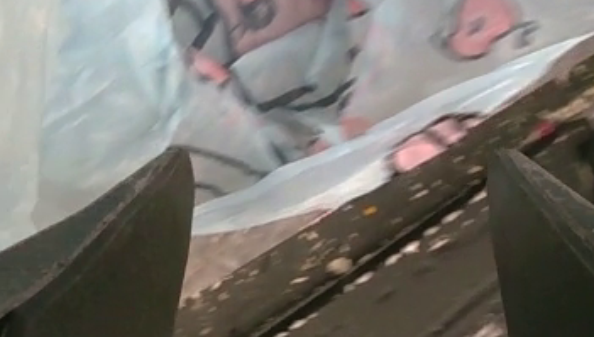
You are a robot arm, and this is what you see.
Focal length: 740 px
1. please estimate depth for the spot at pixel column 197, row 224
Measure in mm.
approx. 263 mm
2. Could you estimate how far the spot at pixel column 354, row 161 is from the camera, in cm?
approx. 27.6 cm
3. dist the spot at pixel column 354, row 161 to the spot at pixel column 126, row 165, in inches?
approx. 3.3 in
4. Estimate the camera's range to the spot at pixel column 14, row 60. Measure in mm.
approx. 172 mm
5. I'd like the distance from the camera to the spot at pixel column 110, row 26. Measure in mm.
approx. 272 mm
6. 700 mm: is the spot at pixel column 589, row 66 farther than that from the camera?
no
